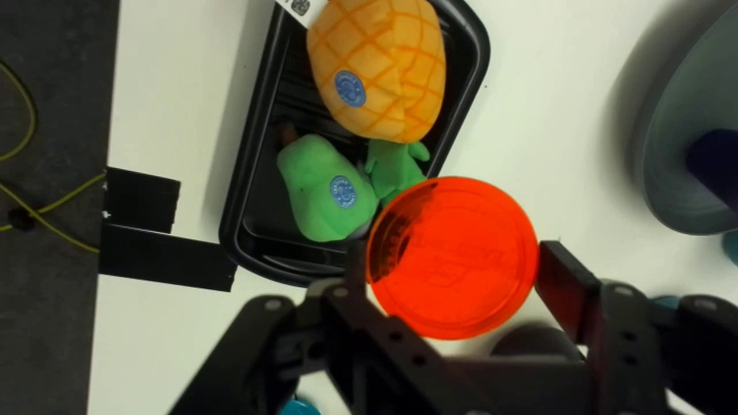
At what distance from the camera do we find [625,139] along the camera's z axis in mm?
406

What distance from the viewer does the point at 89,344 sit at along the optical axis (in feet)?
4.261

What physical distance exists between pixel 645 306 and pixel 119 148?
32.6 cm

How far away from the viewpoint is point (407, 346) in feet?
0.301

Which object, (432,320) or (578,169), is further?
(578,169)

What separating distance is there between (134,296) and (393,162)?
0.841ft

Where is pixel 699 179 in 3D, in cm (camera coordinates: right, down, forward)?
(32.5, -3.0, 41.9)

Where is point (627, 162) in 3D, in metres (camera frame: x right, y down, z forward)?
(0.255, -0.046, 0.420)

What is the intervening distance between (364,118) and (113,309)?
285mm

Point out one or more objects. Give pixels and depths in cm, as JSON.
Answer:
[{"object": "orange disc", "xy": [461, 271], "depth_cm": 16.3}, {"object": "black tray", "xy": [259, 214], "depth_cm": 35.1}]

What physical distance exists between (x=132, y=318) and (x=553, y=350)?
0.423 metres

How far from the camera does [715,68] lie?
0.374 metres

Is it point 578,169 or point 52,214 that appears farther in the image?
point 52,214

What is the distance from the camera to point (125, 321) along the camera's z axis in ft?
1.245

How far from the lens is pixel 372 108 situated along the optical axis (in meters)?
0.252

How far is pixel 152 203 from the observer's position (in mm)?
331

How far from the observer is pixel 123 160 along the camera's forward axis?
1.016 feet

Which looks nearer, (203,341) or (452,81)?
(452,81)
